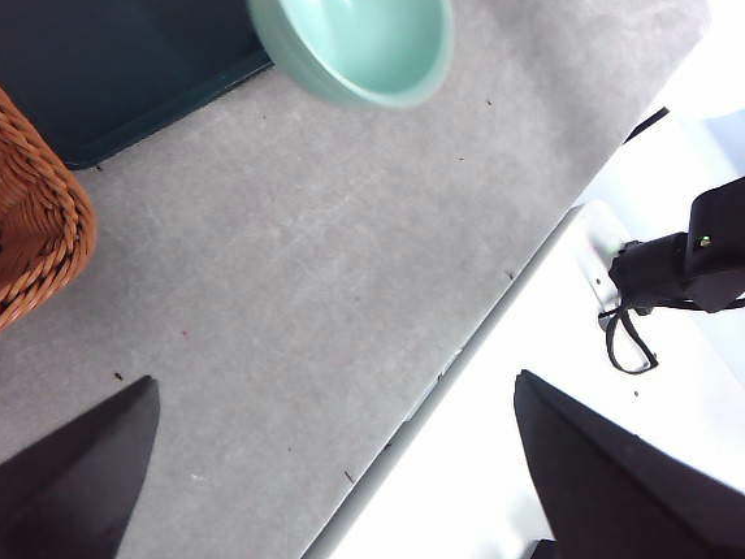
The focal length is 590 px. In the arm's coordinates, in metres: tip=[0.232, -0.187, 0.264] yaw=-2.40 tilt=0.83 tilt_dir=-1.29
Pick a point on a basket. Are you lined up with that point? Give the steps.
Basket: at (4, 217)
Where the gripper would land, going straight down: (149, 442)
Offset right in the picture ~ -0.087 m
Offset up in the picture ~ 0.106 m
Picture right, in the arm's axes = (cos(yaw), sin(yaw)) = (cos(-2.40), sin(-2.40)) = (-0.737, -0.675)
Picture up, in the arm's axes = (-sin(yaw), cos(yaw)) = (0.675, -0.737)
Move = offset right * picture right + offset up * picture up = -0.087 * (-0.737, -0.675) + 0.106 * (0.675, -0.737) = (0.136, -0.019) m
New position = tip + move = (0.232, -0.187) + (0.136, -0.019) = (0.368, -0.206) m
Length of the move = sqrt(0.136**2 + (-0.019)**2) = 0.137 m
Lined up (within 0.02 m)? 0.137 >= 0.02, so no
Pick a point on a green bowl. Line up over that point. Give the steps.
Green bowl: at (350, 9)
Where the gripper would land, going straight down: (149, 442)
Offset right in the picture ~ 0.111 m
Offset up in the picture ~ 0.316 m
Picture right, in the arm's axes = (cos(yaw), sin(yaw)) = (cos(-2.40), sin(-2.40)) = (-0.737, -0.675)
Picture up, in the arm's axes = (-sin(yaw), cos(yaw)) = (0.675, -0.737)
Move = offset right * picture right + offset up * picture up = 0.111 * (-0.737, -0.675) + 0.316 * (0.675, -0.737) = (0.131, -0.308) m
New position = tip + move = (0.232, -0.187) + (0.131, -0.308) = (0.363, -0.495) m
Length of the move = sqrt(0.131**2 + (-0.308)**2) = 0.335 m
Lined up already (within 0.02 m)? 0.335 >= 0.02, so no
